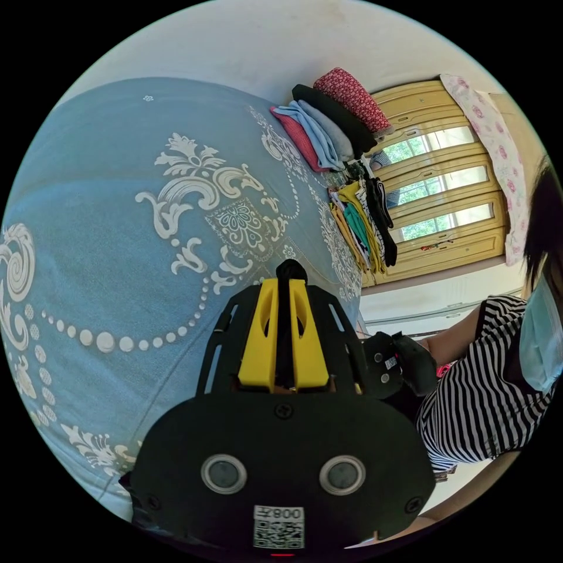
**Question:** How far is pixel (187, 352) from me, looking through this camera in inches?
**Answer:** About 6.7 inches

**Question:** How far is pixel (306, 377) from me, looking through this camera in inches?
**Answer:** About 2.5 inches

**Question:** How far is pixel (367, 312) from me, looking through this camera in inches?
**Answer:** About 93.9 inches

**Question:** How far is pixel (181, 241) from me, looking through this camera in inches?
**Answer:** About 7.4 inches

**Question:** How far is pixel (176, 344) from me, looking through this camera in inches?
**Answer:** About 6.4 inches

**Question:** How far is pixel (401, 223) from me, looking through this camera in inches?
**Answer:** About 56.0 inches

**Question:** Quick one: depth of pixel (336, 141) in inches?
**Answer:** About 20.2 inches

**Question:** Distance between pixel (176, 344) and pixel (336, 141) please
(Unit: inches)
**Answer:** About 33.0 inches

